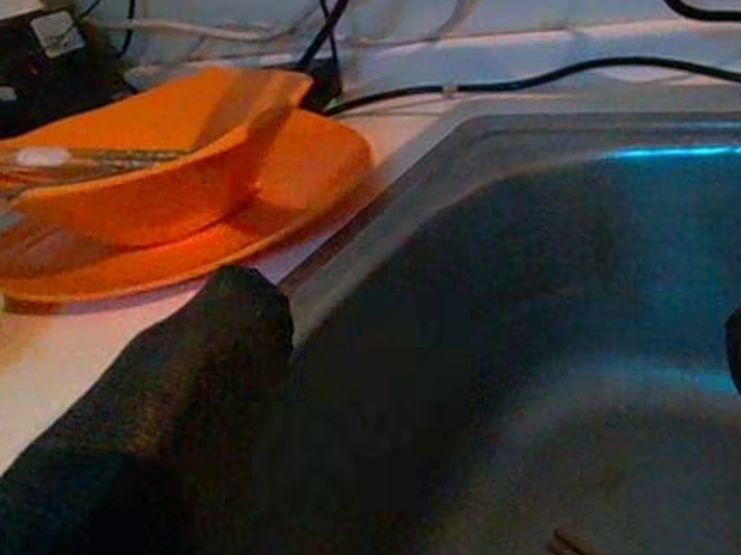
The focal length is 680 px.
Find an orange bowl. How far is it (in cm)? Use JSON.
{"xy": [222, 113], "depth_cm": 45.2}
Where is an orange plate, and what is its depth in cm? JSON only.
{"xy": [36, 261], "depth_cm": 38.2}
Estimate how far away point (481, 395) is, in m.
0.413
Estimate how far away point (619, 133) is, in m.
0.405
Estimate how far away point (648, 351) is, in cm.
43.7
